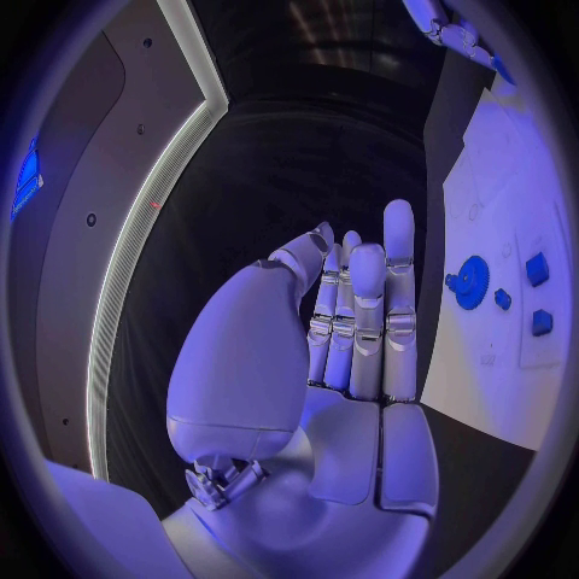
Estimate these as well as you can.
Operator: Need depth of the surface at (180, 284) from the camera.
Robot: 80.0 centimetres.
Operator: Pick the nearer of the surface at (157, 179) and the surface at (200, 145).
Robot: The surface at (157, 179).
Operator: Camera distance of the surface at (379, 198)?
Robot: 59.2 centimetres.
Operator: How much is the distance from the surface at (161, 339) to the surface at (379, 198)?
Robot: 126.7 centimetres.
Operator: Between the surface at (180, 284) and the surface at (153, 298), what's the distance?
Robot: 29.1 centimetres.
Operator: From where this photo was taken, how far away is the surface at (241, 194)?
Robot: 81.8 centimetres.
Operator: In this picture, how far from the camera is the surface at (153, 298)?
Robot: 85.0 centimetres.
Operator: distance camera the surface at (161, 339)
Robot: 75.9 centimetres.
